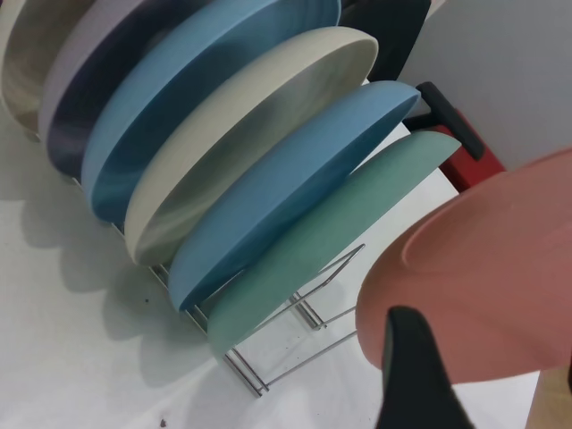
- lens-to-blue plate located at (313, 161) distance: 0.266 m.
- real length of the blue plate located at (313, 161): 0.178 m.
